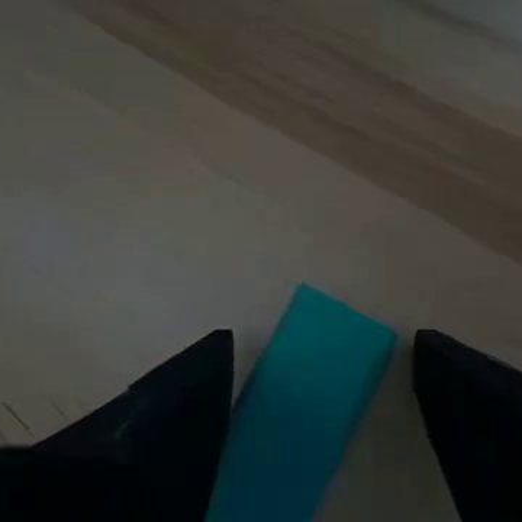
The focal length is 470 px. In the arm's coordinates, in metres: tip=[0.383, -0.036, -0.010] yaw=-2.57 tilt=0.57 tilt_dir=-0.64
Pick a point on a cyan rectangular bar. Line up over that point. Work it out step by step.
Cyan rectangular bar: pixel (300, 384)
Spot straight below the gripper: (328, 344)
Error right in the image ≈ -0.005 m
Error up in the image ≈ -0.008 m
Image right, in the arm's axes = (cos(yaw), sin(yaw)) = (cos(-2.57), sin(-2.57)) = (-0.841, -0.541)
Image up, in the arm's axes = (-sin(yaw), cos(yaw)) = (0.541, -0.841)
Move = error right · image right + error up · image up = -0.005 · (-0.841, -0.541) + (-0.008) · (0.541, -0.841) = (0.000, 0.009) m
Goal = tip + move = (0.383, -0.036) + (0.000, 0.009) = (0.383, -0.027) m
Length of the move = √(0.000² + 0.009²) = 0.009 m
Lined up already (within 0.02 m)? 0.009 < 0.02, so yes
